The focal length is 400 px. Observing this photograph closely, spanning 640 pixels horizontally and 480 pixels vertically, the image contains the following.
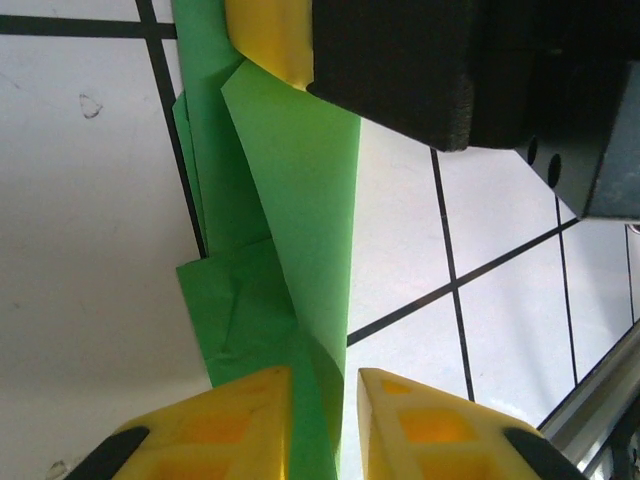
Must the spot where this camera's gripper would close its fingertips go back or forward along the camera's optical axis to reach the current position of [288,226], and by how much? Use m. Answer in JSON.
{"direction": "forward", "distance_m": 0.024}

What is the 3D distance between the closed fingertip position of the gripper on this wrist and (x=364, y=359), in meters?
0.05

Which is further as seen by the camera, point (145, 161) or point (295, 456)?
point (295, 456)

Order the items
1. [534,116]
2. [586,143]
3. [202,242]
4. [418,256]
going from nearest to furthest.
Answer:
[586,143] < [534,116] < [202,242] < [418,256]

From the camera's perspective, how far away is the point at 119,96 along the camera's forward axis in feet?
0.31

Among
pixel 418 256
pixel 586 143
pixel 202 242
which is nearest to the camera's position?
pixel 586 143

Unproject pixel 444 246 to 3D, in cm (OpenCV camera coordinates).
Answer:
(5.3, 0.2, 16.5)

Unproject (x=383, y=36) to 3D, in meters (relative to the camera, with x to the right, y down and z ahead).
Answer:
(0.013, -0.041, 0.077)

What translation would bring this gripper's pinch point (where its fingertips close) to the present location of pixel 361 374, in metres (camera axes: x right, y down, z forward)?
(0.008, -0.006, -0.009)

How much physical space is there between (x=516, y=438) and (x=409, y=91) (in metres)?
0.07

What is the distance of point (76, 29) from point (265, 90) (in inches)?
1.84

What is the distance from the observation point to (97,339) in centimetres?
9.2

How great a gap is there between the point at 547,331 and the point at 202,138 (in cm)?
21.0

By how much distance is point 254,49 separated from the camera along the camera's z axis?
9.7 centimetres

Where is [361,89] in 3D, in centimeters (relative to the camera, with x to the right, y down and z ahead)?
(0.9, -3.2, 8.3)

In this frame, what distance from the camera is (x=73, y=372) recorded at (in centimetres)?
8.9

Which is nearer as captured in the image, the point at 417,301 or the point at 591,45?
the point at 591,45

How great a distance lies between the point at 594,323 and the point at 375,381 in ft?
0.80

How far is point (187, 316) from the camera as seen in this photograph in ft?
0.34

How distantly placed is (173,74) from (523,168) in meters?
0.17

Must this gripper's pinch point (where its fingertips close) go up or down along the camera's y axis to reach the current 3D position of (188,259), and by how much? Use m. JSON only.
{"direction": "up", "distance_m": 0.030}

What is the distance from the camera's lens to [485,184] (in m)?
0.18

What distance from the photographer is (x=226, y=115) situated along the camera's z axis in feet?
0.36

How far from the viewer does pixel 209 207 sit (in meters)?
0.11

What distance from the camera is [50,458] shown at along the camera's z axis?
0.285 feet

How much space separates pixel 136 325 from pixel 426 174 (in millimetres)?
117
